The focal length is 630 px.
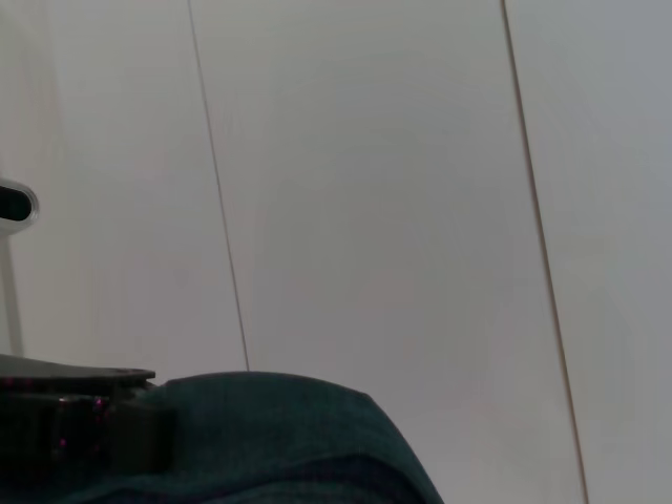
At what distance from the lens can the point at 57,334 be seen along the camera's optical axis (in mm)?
1048

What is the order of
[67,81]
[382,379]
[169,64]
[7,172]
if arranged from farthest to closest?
[7,172], [67,81], [169,64], [382,379]

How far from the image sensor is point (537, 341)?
0.43 m

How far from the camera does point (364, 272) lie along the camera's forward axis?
53.0 cm

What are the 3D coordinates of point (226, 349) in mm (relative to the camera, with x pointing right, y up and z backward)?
(-126, -103, -687)

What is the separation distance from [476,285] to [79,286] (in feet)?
2.28

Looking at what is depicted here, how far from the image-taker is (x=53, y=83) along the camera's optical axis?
930 millimetres

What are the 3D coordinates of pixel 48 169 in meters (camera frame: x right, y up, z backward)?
(-0.452, 0.130, -0.986)

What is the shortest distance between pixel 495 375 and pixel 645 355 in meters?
0.10

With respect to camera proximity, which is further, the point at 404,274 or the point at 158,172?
the point at 158,172

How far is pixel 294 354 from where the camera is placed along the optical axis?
605 mm

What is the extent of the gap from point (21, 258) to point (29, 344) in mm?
157

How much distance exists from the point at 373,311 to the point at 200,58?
1.095 feet

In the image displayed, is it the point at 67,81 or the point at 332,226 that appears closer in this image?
the point at 332,226

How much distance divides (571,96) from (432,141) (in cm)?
10.7

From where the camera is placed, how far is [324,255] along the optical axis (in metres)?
0.56

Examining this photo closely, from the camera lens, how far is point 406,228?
49.4 centimetres

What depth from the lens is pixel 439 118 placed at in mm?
463

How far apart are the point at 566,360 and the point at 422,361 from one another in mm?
118

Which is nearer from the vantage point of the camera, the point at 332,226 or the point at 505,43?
the point at 505,43

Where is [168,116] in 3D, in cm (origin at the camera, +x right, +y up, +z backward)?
(-19.6, 15.5, -71.7)

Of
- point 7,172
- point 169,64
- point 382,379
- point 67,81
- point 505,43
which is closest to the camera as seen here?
point 505,43

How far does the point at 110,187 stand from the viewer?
836 mm
